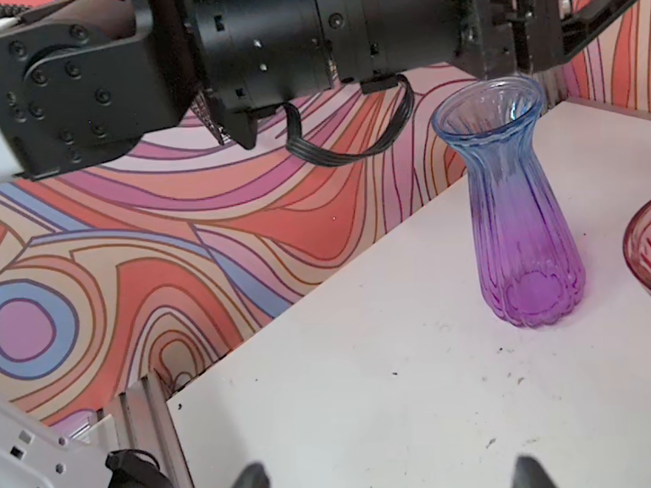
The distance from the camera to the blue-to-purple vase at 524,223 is 20.0 in.
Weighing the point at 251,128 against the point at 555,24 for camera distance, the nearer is the point at 555,24.
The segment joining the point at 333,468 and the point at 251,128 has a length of 15.3 in.
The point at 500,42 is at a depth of 8.0 in.
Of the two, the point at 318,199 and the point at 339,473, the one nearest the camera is the point at 339,473.
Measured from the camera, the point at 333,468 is 21.9 in away.
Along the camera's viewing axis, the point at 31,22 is 9.3 in out.
